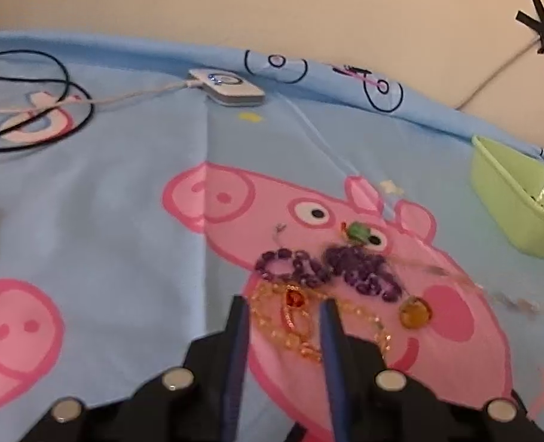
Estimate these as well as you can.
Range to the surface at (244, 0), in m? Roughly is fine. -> 0.40 metres, roughly.
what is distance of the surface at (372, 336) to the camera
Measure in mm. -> Depth: 183 millimetres.
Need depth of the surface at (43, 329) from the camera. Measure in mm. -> Approximately 135 millimetres.
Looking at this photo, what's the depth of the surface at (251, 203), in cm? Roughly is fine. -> Roughly 25 centimetres from the viewpoint.
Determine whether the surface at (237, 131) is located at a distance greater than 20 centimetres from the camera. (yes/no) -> Yes
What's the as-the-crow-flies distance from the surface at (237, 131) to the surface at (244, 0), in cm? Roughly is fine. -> 21 centimetres or so.
